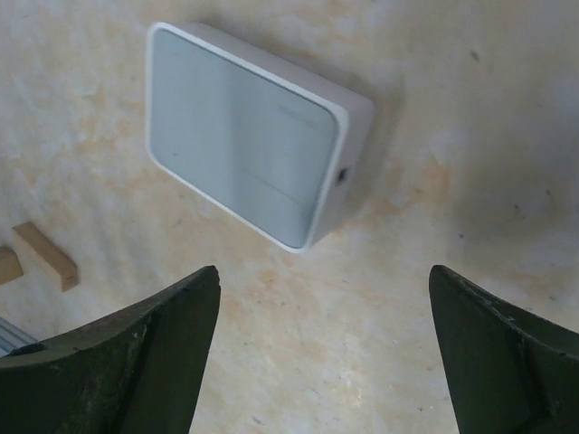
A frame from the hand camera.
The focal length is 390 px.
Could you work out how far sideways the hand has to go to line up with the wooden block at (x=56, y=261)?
left 244 mm
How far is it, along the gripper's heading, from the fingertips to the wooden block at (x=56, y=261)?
roughly 115 mm
